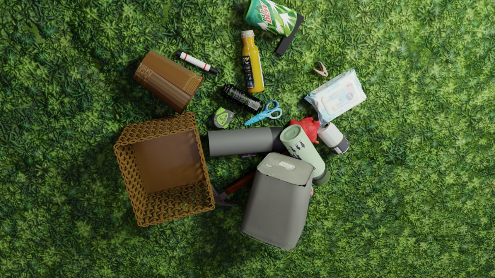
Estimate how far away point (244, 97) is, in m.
1.09
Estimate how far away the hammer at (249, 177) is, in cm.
118.9
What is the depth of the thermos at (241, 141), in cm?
114.8
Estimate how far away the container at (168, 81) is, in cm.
103.5
